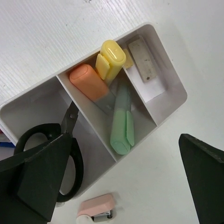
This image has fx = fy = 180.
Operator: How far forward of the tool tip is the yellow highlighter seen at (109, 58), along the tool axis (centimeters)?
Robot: 4.3
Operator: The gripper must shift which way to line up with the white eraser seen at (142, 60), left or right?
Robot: right
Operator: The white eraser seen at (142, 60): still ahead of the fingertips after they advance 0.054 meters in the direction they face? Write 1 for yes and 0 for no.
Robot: 1
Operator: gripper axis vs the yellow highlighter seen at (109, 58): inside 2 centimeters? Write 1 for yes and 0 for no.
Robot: 0
